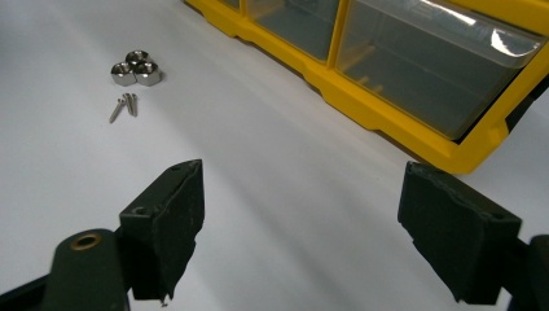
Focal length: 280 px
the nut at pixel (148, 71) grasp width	2cm
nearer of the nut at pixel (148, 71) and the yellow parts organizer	the yellow parts organizer
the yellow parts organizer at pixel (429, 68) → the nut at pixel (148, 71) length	23cm
